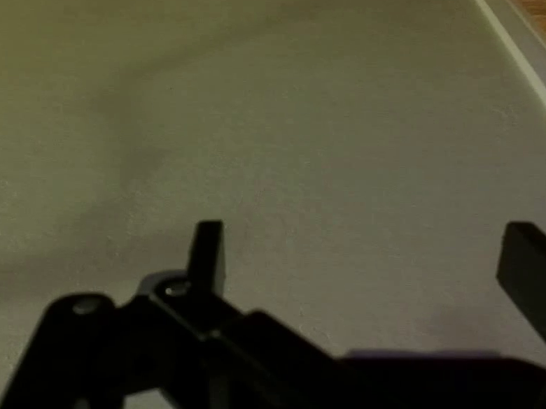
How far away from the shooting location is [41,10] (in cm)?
94.5

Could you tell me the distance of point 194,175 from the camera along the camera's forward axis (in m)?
0.504

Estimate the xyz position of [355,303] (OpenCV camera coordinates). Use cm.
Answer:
(5.9, 7.1, 37.0)

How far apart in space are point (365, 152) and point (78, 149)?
0.998 ft

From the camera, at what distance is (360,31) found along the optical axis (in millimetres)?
819

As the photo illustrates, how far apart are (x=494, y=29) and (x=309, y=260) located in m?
0.612

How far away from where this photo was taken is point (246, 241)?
16.78 inches

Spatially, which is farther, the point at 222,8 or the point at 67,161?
the point at 222,8

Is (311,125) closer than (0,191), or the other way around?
(0,191)

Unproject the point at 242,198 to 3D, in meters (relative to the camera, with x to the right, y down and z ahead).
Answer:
(-0.028, -0.006, 0.473)

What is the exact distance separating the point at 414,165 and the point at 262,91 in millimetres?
231

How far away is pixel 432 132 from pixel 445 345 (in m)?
0.285

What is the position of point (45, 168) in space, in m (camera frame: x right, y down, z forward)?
(-0.231, -0.036, 0.520)

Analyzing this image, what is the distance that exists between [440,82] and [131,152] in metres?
0.397

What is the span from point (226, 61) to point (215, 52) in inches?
1.64

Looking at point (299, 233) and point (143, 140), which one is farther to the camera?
point (143, 140)

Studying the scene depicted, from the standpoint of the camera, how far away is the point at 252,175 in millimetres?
502

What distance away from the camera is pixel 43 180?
505mm

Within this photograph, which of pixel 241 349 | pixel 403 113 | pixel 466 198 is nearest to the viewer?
pixel 241 349

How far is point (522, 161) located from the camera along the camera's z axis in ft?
1.668

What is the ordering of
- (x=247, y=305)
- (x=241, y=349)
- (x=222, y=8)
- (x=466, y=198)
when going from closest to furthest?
1. (x=241, y=349)
2. (x=247, y=305)
3. (x=466, y=198)
4. (x=222, y=8)

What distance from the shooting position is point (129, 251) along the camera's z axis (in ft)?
1.383

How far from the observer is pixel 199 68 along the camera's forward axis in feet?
2.323
